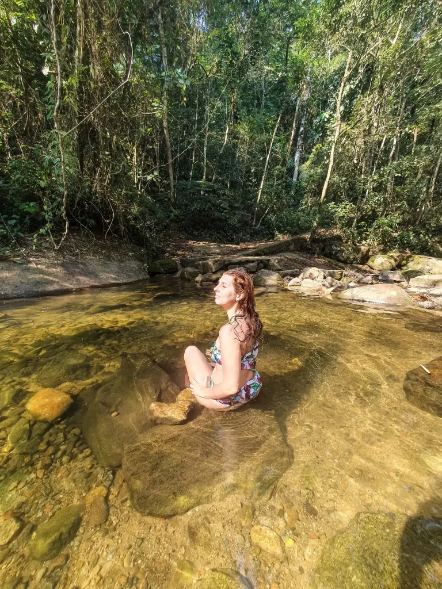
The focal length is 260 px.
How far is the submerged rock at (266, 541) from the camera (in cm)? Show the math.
Edges: (250, 529), (283, 551)
Physical span ≈ 21.4 cm
Span in pixels = sqrt((283 - 250)^2 + (551 - 529)^2) = 40 px
Distance = focal length * physical span / span in pixels = 260 * 21.4 / 40 = 139.1 cm
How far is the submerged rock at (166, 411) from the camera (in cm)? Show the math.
Edges: (148, 412), (189, 411)
Physical span ≈ 37.3 cm
Span in pixels = sqrt((189 - 148)^2 + (412 - 411)^2) = 41 px
Distance = focal length * physical span / span in pixels = 260 * 37.3 / 41 = 236.5 cm
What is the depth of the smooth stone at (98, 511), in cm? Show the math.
Edges: (98, 496), (98, 526)
Physical span ≈ 17.9 cm
Span in pixels = 526 - 496 = 30 px
Distance = focal length * physical span / span in pixels = 260 * 17.9 / 30 = 155.1 cm
